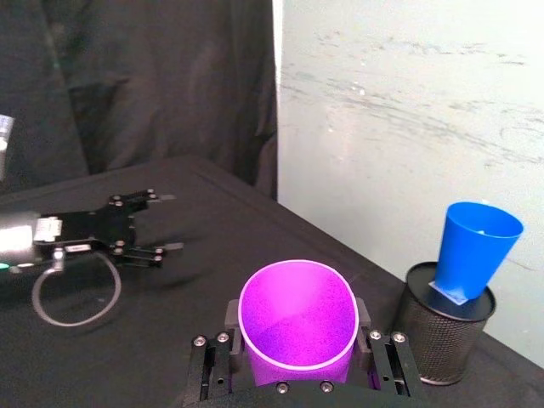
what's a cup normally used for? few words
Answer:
holding drinks
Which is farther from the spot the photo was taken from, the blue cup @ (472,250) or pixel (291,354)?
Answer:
The blue cup @ (472,250)
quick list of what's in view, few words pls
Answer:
two cups, mesh holder, robot grippers, table, curtain, wall
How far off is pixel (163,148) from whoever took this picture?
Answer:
0.854 m
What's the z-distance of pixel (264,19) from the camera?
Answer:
0.865 m
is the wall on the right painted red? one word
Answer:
White
